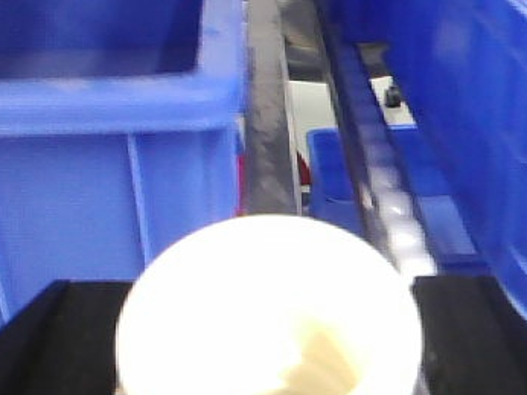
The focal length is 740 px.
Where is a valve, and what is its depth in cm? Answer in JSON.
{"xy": [265, 366], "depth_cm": 10.2}
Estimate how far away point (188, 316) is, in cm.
9.5
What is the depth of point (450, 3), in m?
0.497
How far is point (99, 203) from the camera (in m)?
0.299
